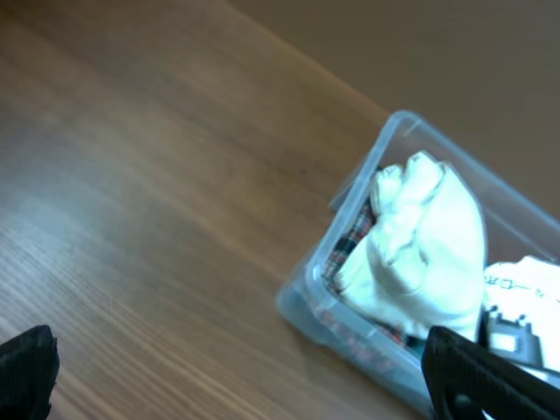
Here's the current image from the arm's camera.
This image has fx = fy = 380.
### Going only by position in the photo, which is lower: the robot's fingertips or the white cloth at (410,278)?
the robot's fingertips

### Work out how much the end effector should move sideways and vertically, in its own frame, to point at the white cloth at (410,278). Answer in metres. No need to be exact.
0.15 right / 0.13 down

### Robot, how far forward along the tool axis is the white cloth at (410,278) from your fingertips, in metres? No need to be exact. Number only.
0.21

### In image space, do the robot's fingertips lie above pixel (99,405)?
yes

